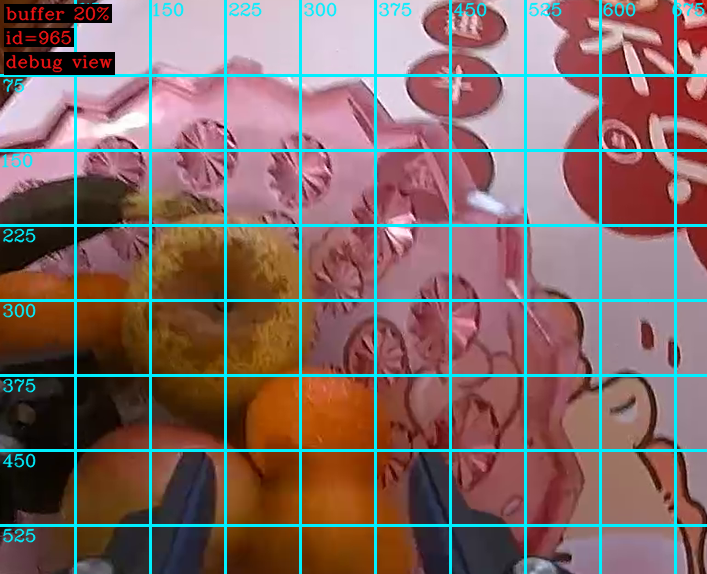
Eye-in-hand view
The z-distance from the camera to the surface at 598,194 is 10.3 in.
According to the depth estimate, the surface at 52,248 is 7.9 in from the camera.
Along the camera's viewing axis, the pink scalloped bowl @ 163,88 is 8.8 in out.
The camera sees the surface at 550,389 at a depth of 5.6 in.
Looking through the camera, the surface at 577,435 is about 7.9 in away.
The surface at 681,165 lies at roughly 10.7 in from the camera.
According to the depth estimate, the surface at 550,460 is 5.2 in from the camera.
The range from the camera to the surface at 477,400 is 6.3 in.
